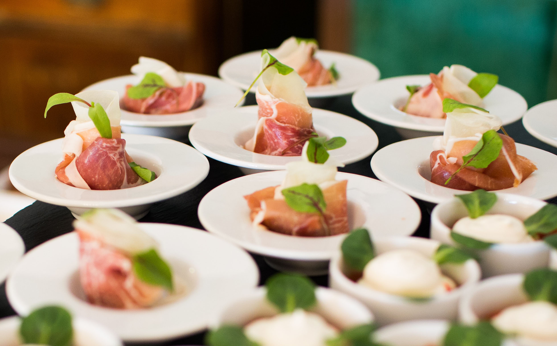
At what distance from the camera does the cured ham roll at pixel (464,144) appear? 64.5 centimeters
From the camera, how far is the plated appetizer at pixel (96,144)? 64.2 centimeters
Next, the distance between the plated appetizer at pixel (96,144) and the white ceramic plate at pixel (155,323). 21.7 centimeters
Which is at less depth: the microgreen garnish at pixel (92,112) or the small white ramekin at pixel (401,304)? The small white ramekin
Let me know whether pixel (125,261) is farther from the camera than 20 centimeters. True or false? True
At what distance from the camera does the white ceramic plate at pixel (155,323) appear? 46.2 centimeters
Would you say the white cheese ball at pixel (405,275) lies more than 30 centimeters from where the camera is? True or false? True
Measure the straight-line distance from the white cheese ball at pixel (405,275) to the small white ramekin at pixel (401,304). 2.2 centimeters
